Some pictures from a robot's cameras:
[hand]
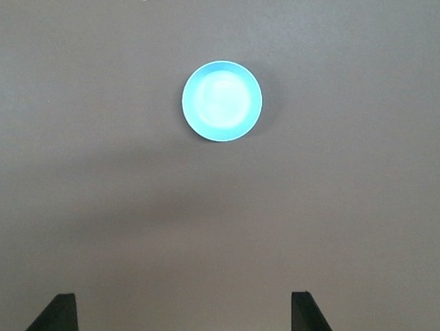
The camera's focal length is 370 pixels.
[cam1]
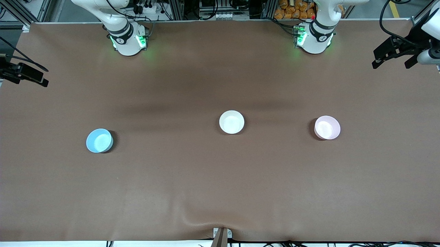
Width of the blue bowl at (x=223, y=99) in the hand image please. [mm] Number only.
125
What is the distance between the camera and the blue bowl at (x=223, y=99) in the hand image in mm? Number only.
584
